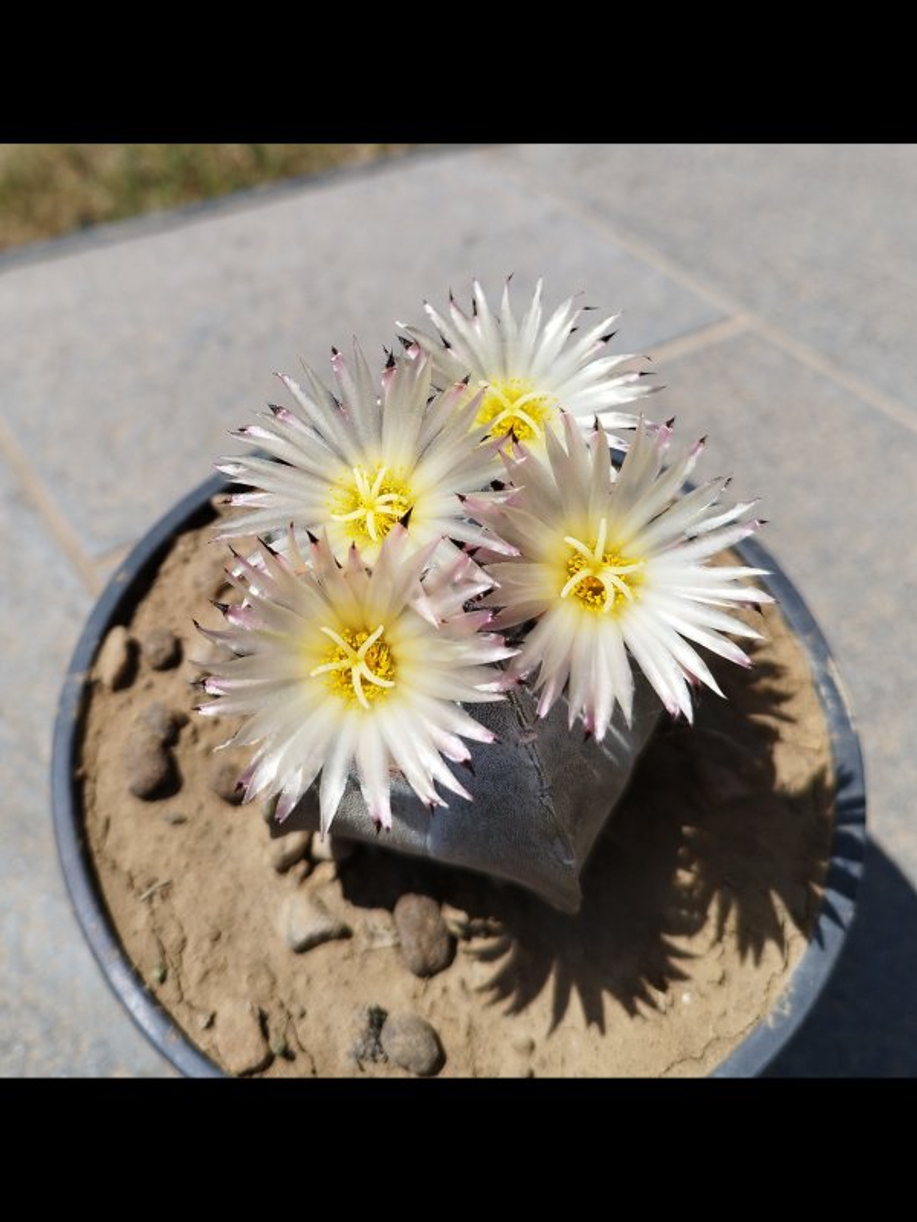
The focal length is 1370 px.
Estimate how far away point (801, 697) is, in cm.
30.2
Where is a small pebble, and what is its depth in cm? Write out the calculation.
Location: (422, 935)
Edges: (410, 895), (434, 975)
Size in pixels = sqrt((434 - 410)^2 + (975 - 895)^2) = 84 px
Real size: about 1.7 cm
Depth = focal length * real size / size in pixels = 1370 * 1.7 / 84 = 27.7 cm
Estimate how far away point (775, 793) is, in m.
0.290
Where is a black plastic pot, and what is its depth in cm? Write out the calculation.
Location: (199, 1063)
Edges: (52, 776), (859, 850)
Size in pixels = sqrt((859 - 52)^2 + (850 - 776)^2) = 810 px
Real size: about 16.5 cm
Depth = focal length * real size / size in pixels = 1370 * 16.5 / 810 = 27.9 cm
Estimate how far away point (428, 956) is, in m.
0.273
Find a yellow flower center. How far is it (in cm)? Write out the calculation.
Location: (599, 573)
Edges: (567, 535), (624, 602)
Size in pixels = sqrt((624 - 567)^2 + (602 - 535)^2) = 88 px
Real size: about 1.3 cm
Depth = focal length * real size / size in pixels = 1370 * 1.3 / 88 = 20.2 cm
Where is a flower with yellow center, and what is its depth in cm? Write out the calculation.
Location: (615, 572)
Edges: (566, 413), (673, 712)
Size in pixels = sqrt((673 - 566)^2 + (712 - 413)^2) = 318 px
Real size: about 4.8 cm
Depth = focal length * real size / size in pixels = 1370 * 4.8 / 318 = 20.7 cm
